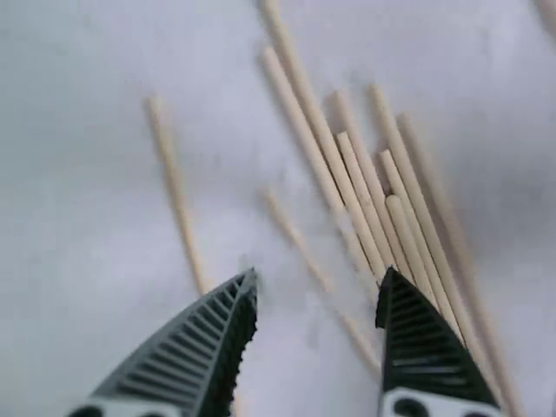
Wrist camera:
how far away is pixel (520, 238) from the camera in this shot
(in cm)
I'd estimate 17.9 cm.
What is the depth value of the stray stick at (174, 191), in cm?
17.3 cm or so.
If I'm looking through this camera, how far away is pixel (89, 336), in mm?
About 190 mm.
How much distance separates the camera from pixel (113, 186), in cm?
The camera is 17.3 cm from pixel (113, 186).
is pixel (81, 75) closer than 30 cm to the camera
Yes.
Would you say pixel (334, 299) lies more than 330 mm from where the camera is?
No.
